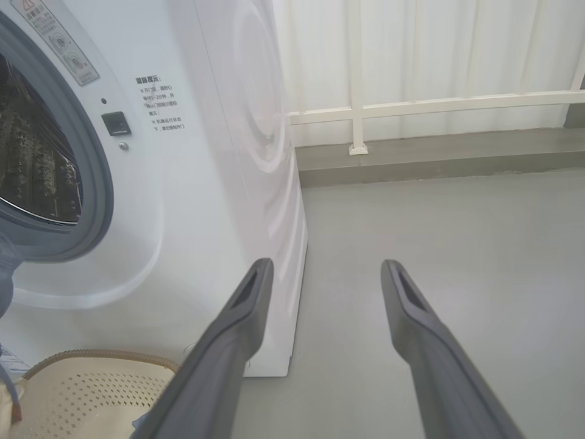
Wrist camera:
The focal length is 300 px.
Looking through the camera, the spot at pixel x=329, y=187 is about 46 inches away.
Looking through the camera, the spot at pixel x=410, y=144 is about 49 inches away.
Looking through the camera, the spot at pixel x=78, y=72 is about 12 inches away.
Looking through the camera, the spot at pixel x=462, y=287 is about 26 inches away.
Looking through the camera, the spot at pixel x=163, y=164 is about 13 inches away.
